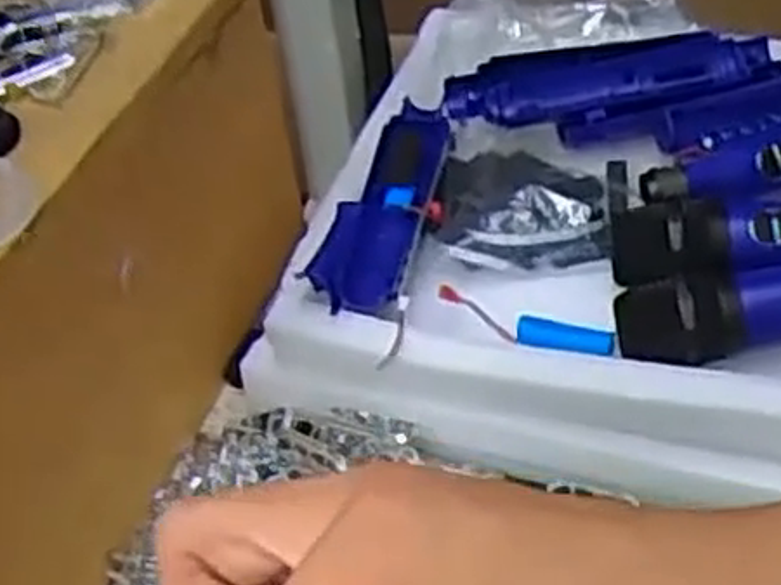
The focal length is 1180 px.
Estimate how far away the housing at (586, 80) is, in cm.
71.1
